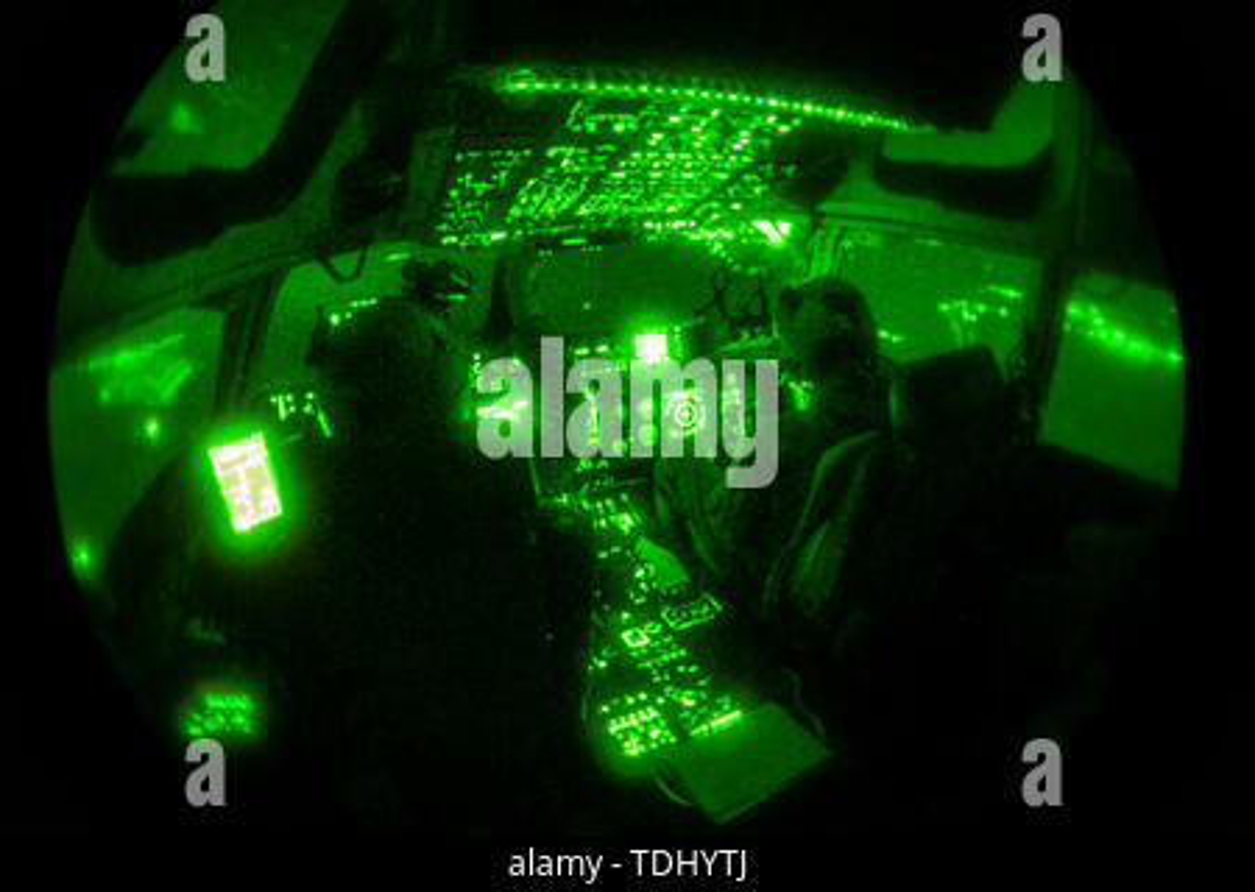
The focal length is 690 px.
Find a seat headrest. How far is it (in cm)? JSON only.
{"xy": [946, 394], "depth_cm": 150.2}
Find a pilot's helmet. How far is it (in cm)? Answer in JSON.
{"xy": [824, 327], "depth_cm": 168.2}
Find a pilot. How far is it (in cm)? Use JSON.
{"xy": [801, 430], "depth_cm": 173.6}
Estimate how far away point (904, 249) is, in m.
1.762
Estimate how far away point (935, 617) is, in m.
1.473
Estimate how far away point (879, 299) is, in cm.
169.3
